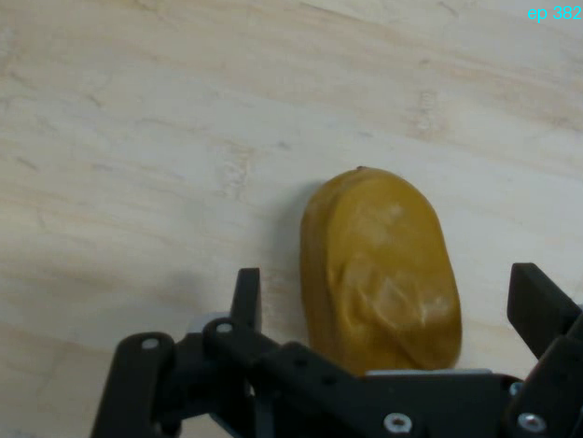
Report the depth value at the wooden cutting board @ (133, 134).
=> It's 22.9 cm away.
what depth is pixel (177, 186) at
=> That's 22.7 cm.
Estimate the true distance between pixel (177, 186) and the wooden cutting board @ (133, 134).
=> Around 2.7 cm.
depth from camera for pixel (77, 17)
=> Its depth is about 23.7 cm.
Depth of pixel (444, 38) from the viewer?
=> It's 25.2 cm away.
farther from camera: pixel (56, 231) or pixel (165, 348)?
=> Looks like pixel (56, 231).
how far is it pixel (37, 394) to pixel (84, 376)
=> Roughly 1.7 cm in a straight line.
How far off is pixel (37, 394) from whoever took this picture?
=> It's 20.7 cm away.
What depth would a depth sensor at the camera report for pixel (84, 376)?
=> Maybe 21.0 cm.
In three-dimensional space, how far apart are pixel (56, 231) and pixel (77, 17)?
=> Best guess: 9.1 cm.
